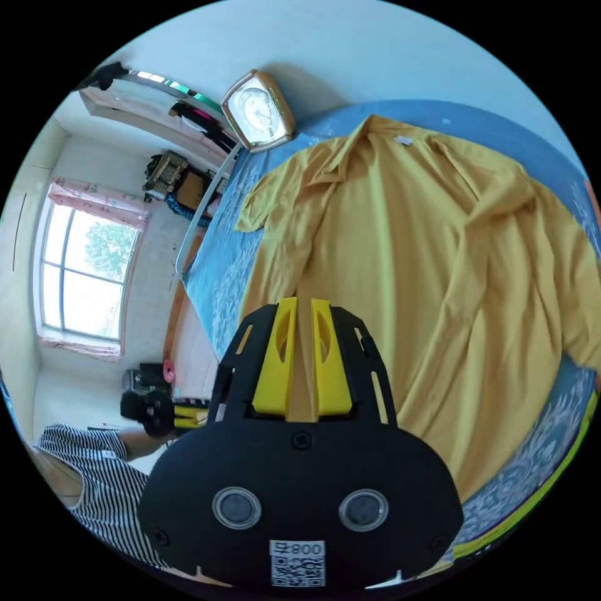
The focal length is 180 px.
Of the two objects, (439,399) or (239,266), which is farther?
(239,266)

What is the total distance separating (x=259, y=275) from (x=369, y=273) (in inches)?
11.89

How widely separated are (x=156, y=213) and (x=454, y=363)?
11.557 ft

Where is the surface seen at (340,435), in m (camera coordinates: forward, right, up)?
(0.046, 0.012, -0.041)

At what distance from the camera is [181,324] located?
2888mm

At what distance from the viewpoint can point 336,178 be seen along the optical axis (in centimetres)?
36.3

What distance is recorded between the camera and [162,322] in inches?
114.96

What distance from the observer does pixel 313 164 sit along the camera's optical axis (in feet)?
1.383

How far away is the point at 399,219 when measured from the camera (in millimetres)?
270

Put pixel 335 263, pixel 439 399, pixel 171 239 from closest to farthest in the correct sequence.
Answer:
pixel 439 399
pixel 335 263
pixel 171 239

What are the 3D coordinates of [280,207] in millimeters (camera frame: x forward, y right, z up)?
(464, -63, 286)

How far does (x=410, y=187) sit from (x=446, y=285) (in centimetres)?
20.1

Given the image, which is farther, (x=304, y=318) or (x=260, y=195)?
(x=260, y=195)

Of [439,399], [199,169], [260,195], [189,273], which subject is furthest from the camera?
[199,169]

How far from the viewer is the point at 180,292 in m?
2.901

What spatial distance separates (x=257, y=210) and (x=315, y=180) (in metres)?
0.271

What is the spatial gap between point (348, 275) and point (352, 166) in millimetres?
286

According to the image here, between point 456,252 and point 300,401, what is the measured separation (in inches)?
15.92

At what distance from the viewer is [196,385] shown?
2270 millimetres

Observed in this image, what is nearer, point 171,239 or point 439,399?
point 439,399

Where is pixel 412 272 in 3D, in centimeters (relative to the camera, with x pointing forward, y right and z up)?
(25.1, 18.1, 5.4)

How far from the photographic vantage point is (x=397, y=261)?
266 millimetres

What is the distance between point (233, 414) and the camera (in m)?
0.055
